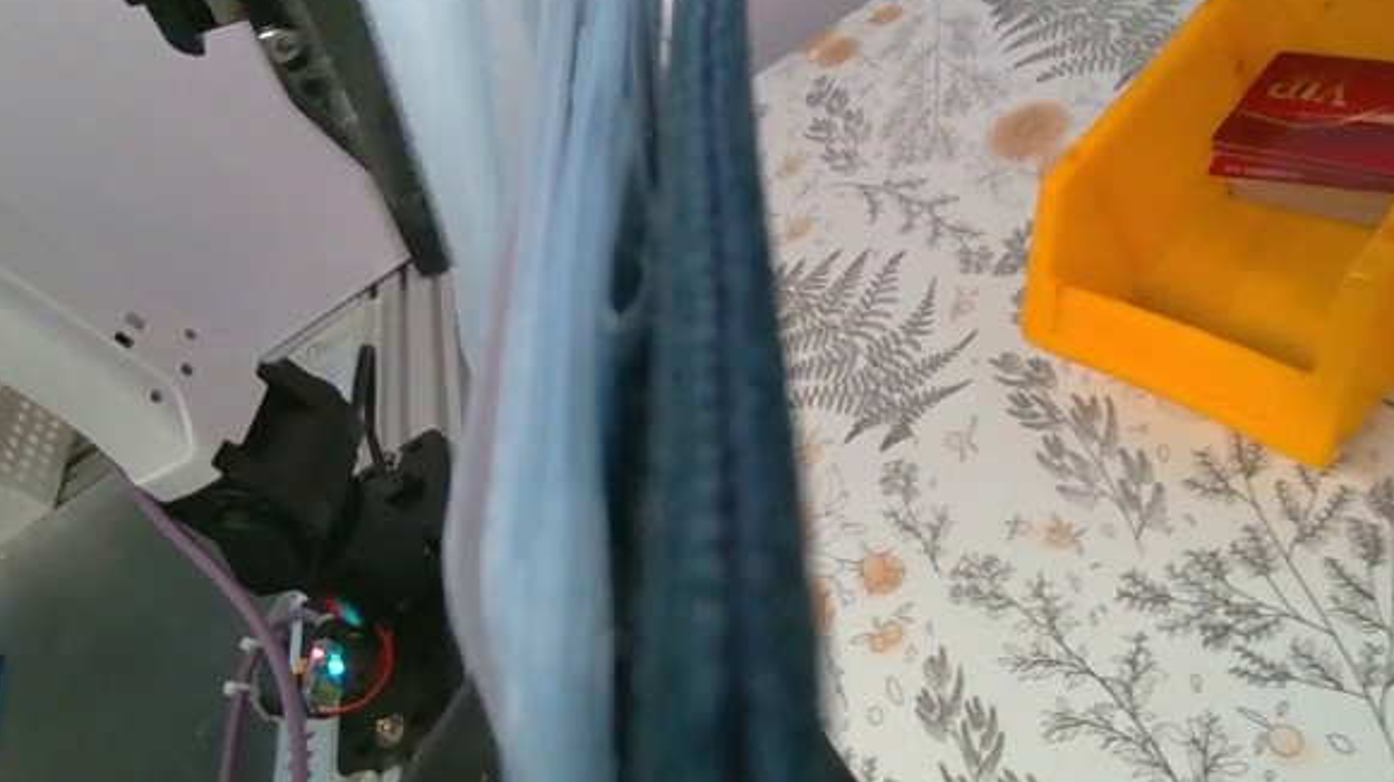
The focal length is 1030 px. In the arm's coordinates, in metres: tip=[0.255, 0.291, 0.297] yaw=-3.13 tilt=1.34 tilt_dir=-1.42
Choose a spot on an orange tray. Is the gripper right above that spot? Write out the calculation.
Orange tray: pixel (1260, 308)
Spot straight below the gripper: below the image
Error right in the image ≈ 0.115 m
Error up in the image ≈ 0.249 m
Image right, in the arm's axes = (cos(yaw), sin(yaw)) = (cos(-3.13), sin(-3.13)) = (-1.000, -0.012)
Image up, in the arm's axes = (-sin(yaw), cos(yaw)) = (0.012, -1.000)
Move = error right · image right + error up · image up = 0.115 · (-1.000, -0.012) + 0.249 · (0.012, -1.000) = (-0.112, -0.250) m
Target = tip + move = (0.255, 0.291) + (-0.112, -0.250) = (0.143, 0.041) m
Length of the move = √((-0.112)² + (-0.250)²) = 0.274 m
Lined up (within 0.02 m)? 0.274 ≥ 0.02, so no
